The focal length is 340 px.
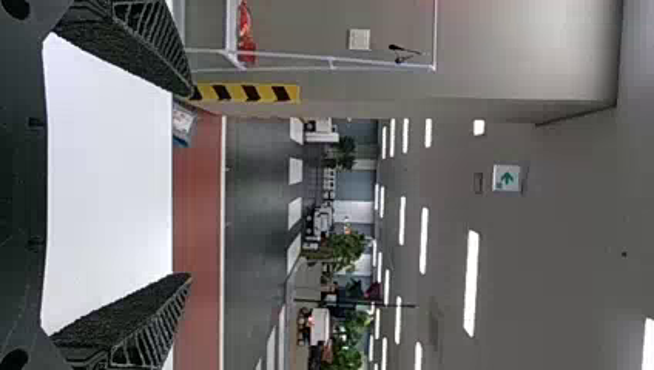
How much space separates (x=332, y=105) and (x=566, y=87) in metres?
1.415

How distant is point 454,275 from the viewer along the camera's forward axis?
4676 millimetres

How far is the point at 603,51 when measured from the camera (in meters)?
1.939

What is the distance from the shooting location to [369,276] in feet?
38.197

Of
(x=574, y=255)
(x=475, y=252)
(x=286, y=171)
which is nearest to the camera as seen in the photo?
(x=574, y=255)

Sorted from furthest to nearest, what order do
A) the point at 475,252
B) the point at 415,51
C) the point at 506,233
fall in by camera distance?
1. the point at 475,252
2. the point at 506,233
3. the point at 415,51

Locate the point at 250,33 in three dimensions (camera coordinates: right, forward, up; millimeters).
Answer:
(-474, 2058, 932)

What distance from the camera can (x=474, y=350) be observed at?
3.862 meters

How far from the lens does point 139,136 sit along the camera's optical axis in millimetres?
464

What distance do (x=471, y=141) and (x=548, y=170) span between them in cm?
169.0

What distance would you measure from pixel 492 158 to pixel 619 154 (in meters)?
1.656

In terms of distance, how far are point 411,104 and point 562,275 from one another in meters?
1.668

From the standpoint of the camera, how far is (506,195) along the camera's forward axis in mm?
3252

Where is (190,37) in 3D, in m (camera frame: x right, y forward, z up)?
(-0.852, 2.068, 0.910)

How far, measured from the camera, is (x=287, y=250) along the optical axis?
668.7 centimetres

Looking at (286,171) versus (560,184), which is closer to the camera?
(560,184)

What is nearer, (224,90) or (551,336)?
(224,90)

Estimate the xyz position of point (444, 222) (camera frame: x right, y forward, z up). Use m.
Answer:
(1.830, 5.187, -0.610)

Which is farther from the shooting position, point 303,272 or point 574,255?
point 303,272

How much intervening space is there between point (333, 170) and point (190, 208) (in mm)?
9665

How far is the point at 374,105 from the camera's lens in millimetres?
2218

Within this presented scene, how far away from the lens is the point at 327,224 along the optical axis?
9700mm

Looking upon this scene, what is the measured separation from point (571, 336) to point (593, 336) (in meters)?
0.219
